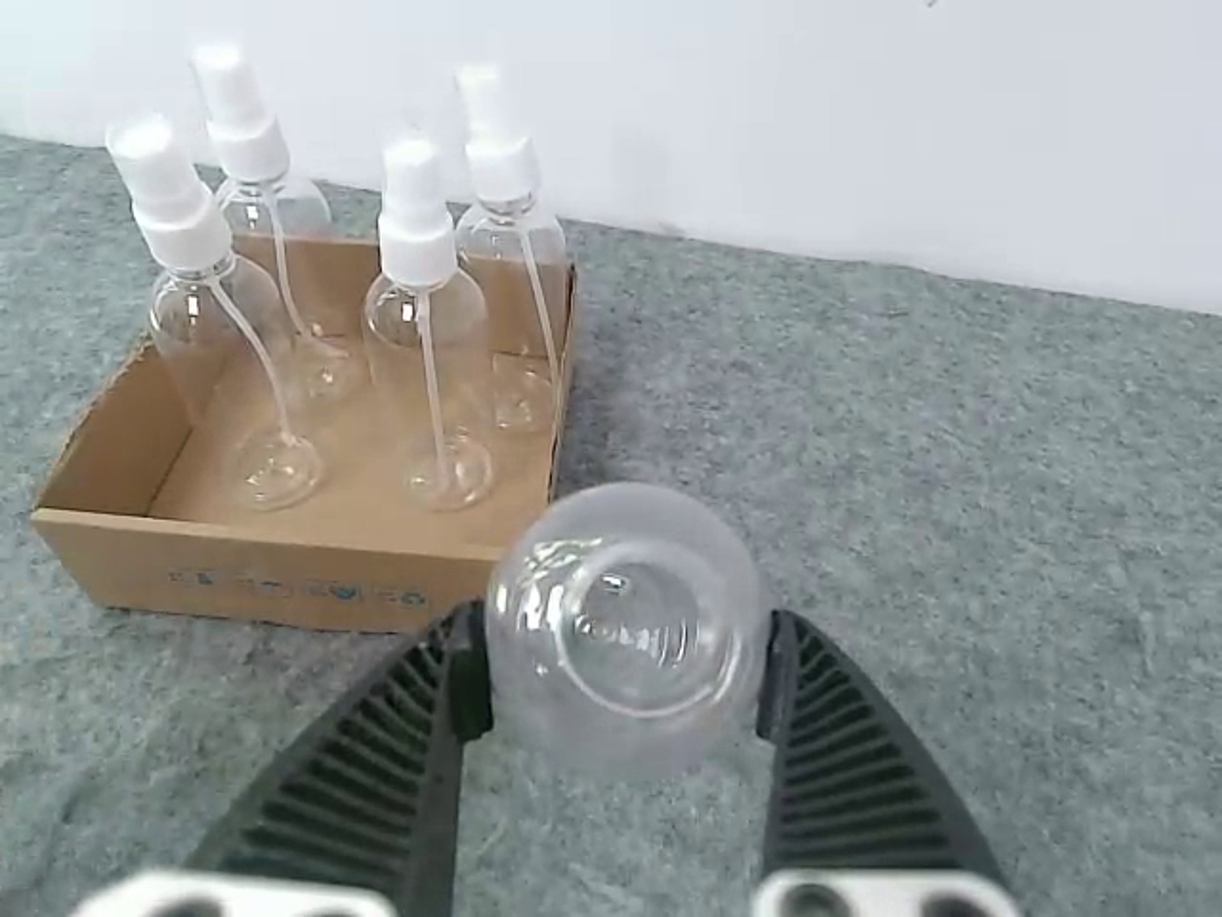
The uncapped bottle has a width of 1.6 inches.
